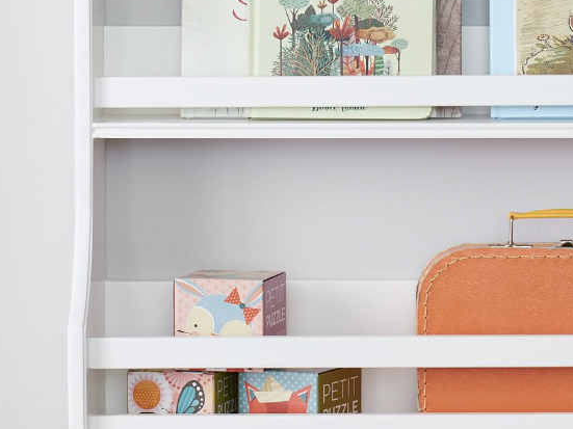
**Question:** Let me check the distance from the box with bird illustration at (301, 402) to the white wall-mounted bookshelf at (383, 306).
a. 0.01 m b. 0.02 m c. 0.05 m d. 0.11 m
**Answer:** d. 0.11 m

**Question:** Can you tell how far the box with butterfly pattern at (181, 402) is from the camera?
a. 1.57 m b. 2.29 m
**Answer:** a. 1.57 m

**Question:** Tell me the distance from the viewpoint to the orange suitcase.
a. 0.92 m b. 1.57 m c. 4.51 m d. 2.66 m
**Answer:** b. 1.57 m

